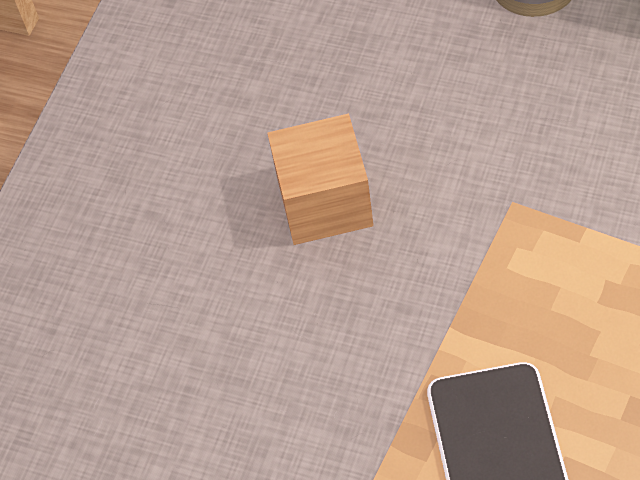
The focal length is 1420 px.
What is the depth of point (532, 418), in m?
0.916
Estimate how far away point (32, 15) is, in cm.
226.7
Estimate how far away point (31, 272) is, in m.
1.026
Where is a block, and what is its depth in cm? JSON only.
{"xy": [321, 179], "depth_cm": 97.2}
